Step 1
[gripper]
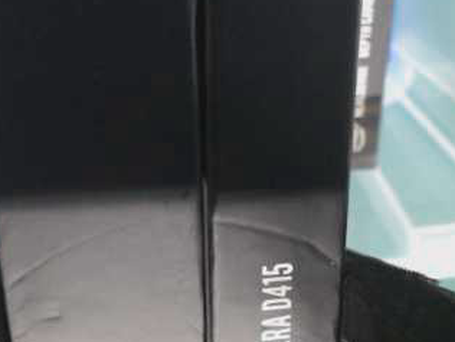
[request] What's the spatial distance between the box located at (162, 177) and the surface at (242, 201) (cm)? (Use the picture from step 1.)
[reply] 1.2 centimetres
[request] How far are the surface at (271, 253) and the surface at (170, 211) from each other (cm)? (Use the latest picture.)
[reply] 1.7 centimetres
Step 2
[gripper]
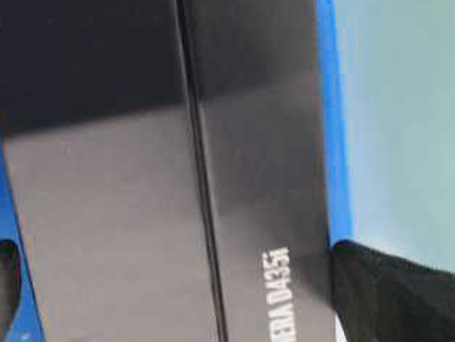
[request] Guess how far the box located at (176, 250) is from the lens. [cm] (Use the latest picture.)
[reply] 15.3 centimetres
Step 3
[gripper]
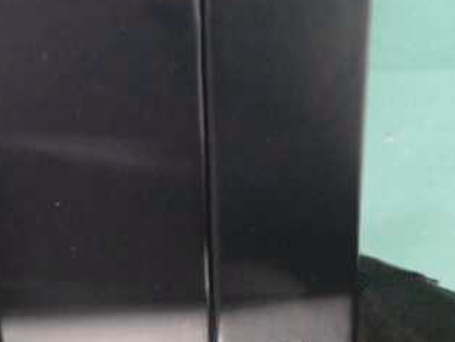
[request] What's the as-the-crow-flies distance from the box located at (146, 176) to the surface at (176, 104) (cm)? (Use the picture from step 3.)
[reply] 1.1 centimetres
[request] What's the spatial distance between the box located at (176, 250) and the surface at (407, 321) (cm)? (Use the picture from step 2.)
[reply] 4.5 centimetres
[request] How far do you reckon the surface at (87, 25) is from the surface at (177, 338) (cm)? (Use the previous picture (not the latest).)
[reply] 5.8 centimetres
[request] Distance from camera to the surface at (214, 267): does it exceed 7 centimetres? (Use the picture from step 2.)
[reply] yes
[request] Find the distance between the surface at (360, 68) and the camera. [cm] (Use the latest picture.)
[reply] 11.6 centimetres
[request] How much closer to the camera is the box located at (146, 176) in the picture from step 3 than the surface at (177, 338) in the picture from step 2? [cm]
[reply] 4.1 centimetres
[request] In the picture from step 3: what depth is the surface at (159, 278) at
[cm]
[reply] 12.5 centimetres
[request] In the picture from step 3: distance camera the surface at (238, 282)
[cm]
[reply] 12.7 centimetres
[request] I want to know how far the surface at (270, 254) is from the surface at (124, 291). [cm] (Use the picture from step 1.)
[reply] 2.2 centimetres
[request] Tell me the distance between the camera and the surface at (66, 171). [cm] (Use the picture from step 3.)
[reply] 11.7 centimetres
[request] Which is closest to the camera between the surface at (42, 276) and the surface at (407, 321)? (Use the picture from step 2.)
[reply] the surface at (407, 321)
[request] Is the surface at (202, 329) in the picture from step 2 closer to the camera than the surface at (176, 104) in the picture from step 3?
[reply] no
